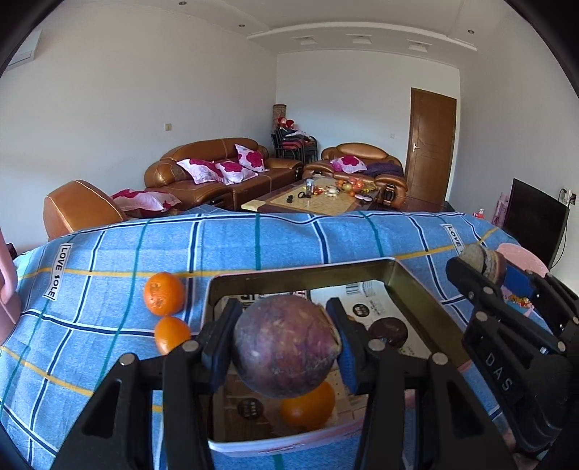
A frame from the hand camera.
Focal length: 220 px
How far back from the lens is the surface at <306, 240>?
Looks like 0.265 m.
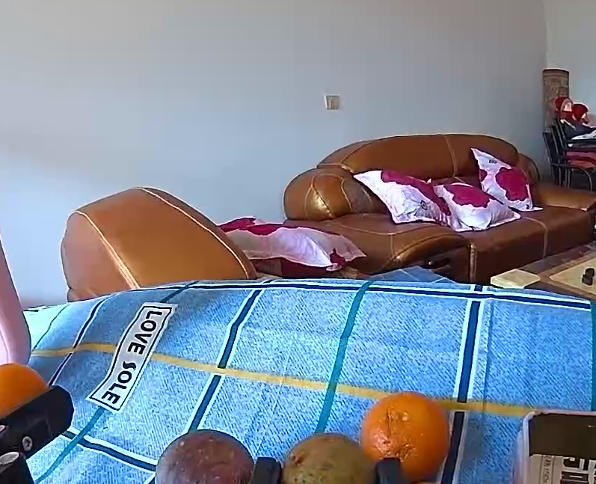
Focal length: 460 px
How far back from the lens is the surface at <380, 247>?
Looks like 1.894 m.
